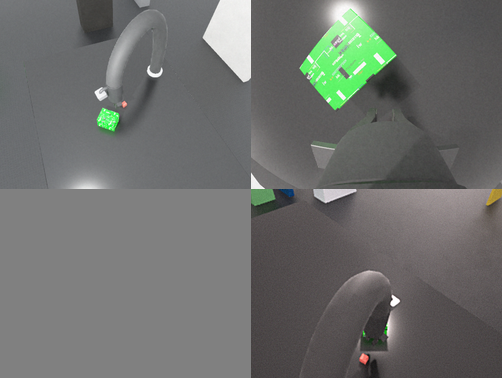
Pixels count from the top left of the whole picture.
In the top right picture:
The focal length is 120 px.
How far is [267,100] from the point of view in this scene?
0.762ft

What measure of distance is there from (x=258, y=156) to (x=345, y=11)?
67.6cm

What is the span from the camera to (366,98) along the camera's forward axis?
19.8 centimetres

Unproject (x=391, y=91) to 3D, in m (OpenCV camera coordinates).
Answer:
(0.023, -0.005, 0.190)

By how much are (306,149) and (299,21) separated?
10.99 inches

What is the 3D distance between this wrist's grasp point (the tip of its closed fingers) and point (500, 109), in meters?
0.256

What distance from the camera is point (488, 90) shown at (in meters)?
0.167

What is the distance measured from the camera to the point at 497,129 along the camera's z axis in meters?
0.183

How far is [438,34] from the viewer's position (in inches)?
6.19

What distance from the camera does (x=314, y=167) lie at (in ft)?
0.888

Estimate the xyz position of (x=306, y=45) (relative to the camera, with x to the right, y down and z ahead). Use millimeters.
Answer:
(-125, -86, 185)

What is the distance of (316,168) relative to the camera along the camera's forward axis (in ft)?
0.891

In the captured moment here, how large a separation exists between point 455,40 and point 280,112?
0.380 metres

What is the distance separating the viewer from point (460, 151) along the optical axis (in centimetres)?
20.8

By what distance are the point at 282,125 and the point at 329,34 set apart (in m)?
0.272

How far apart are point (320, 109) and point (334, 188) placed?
21.2cm

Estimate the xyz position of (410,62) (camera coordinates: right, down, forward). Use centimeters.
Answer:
(5.0, -4.8, 17.4)

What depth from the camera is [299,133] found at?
24.2 cm

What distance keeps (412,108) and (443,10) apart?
0.167 metres
